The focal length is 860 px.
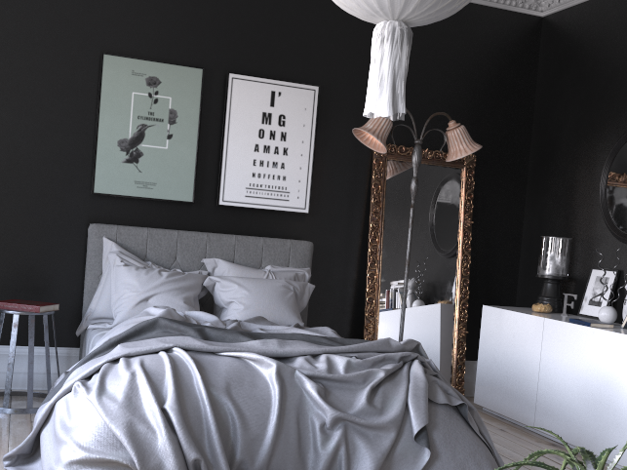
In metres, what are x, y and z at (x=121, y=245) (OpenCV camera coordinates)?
(-1.46, 0.08, 6.66)

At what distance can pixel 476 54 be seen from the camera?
25.4 ft

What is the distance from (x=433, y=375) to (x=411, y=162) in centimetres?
298

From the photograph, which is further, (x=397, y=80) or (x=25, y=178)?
(x=25, y=178)

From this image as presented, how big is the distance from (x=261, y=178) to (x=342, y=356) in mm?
2688

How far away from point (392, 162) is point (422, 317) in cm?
137

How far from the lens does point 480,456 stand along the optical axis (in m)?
4.58

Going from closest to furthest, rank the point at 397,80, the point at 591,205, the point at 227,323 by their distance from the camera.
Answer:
the point at 397,80 → the point at 227,323 → the point at 591,205

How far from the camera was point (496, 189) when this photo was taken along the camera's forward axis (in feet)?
25.8

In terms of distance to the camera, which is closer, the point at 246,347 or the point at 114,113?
the point at 246,347

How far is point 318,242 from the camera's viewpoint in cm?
734

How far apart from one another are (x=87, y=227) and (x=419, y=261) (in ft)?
9.16

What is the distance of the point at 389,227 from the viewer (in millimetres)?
7448

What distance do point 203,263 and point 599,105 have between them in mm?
3459

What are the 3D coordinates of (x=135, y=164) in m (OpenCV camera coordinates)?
(-1.38, -0.54, 6.79)

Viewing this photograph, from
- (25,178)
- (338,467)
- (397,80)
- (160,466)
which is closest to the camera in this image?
(397,80)

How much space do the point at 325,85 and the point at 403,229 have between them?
1.39 metres

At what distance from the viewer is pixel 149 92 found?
268 inches

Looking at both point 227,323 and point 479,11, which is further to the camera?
point 479,11

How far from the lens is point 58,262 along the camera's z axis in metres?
6.68

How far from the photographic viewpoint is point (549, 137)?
769 cm

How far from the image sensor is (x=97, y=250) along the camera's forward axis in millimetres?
6614

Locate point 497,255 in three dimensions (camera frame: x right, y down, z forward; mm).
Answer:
(1695, 192, 7888)
